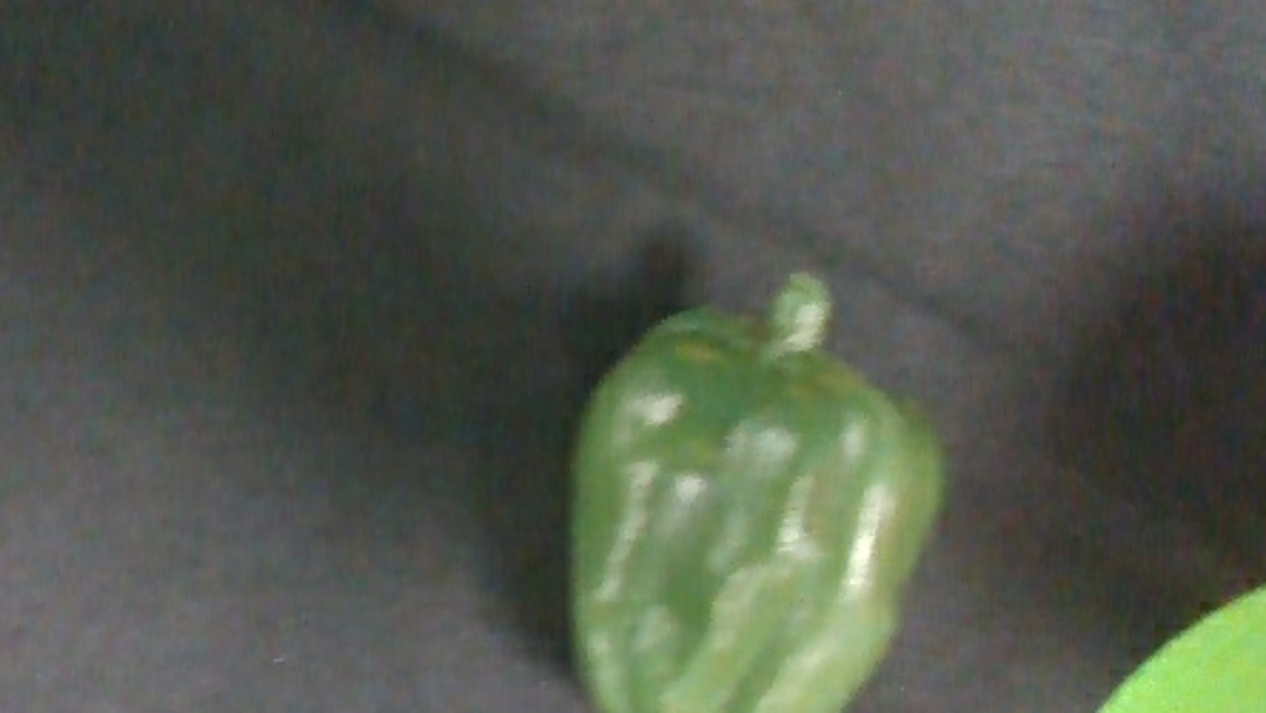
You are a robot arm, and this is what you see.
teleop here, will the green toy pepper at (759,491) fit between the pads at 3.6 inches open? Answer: yep
